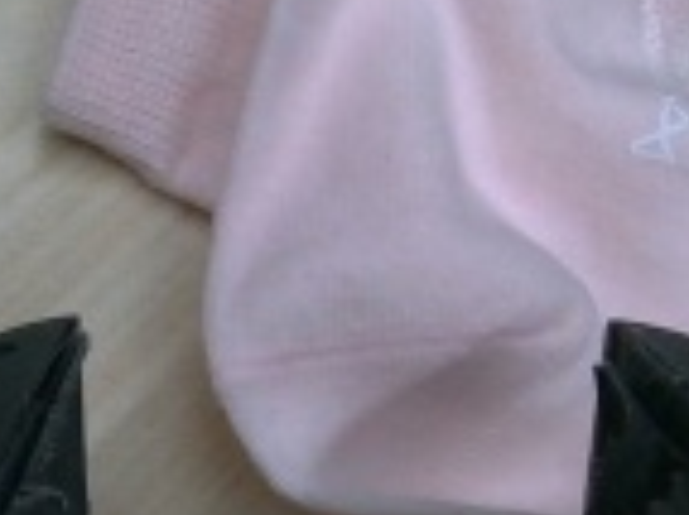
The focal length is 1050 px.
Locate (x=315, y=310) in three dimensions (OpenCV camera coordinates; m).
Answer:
(-0.003, 0.006, 0.114)

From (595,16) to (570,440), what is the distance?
56 mm

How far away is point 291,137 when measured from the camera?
123mm

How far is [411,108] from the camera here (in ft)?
0.416

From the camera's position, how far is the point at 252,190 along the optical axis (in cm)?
12.0

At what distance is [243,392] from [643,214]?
2.31 inches

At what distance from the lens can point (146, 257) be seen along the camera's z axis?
0.423 feet

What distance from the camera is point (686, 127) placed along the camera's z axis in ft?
0.456

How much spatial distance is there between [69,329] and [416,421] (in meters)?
0.044

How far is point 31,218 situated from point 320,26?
0.138 feet

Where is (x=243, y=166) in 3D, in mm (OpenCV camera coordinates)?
(-12, -10, 121)

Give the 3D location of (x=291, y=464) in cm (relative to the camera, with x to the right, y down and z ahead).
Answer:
(-0.6, 2.3, 11.3)

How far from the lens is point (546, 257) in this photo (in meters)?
0.126

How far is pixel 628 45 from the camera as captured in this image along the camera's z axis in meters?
0.146

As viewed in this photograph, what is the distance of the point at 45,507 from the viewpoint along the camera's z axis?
0.261ft

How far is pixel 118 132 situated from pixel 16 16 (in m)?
0.022

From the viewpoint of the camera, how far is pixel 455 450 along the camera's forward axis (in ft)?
0.399
